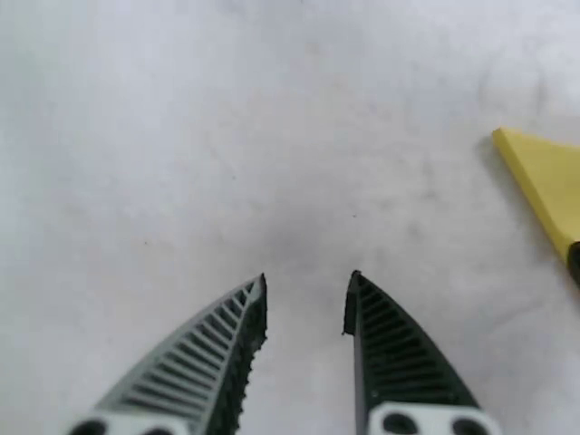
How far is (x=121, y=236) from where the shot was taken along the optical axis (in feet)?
0.478

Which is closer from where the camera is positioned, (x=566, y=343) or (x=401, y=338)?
(x=401, y=338)

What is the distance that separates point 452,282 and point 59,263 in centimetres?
13.9

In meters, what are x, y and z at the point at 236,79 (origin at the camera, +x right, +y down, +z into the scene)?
(-0.015, -0.046, 0.141)

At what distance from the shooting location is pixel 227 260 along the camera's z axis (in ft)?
0.478

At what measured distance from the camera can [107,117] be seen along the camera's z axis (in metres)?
0.142

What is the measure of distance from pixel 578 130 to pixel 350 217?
0.277 feet

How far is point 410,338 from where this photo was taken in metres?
0.103

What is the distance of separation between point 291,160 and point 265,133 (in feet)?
0.042

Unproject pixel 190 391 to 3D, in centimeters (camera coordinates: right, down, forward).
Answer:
(-1.8, 3.6, 8.4)

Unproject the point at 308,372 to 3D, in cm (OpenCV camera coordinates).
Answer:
(1.0, 5.7, 14.8)

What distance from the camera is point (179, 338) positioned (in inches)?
3.90

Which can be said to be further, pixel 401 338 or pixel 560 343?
pixel 560 343

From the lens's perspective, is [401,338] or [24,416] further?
[24,416]

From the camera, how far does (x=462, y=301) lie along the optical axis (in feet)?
0.474

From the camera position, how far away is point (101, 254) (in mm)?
146

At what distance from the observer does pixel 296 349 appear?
0.147 metres

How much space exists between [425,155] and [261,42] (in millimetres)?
68

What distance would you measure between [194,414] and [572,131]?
0.149m

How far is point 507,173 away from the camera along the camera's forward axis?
5.61 inches
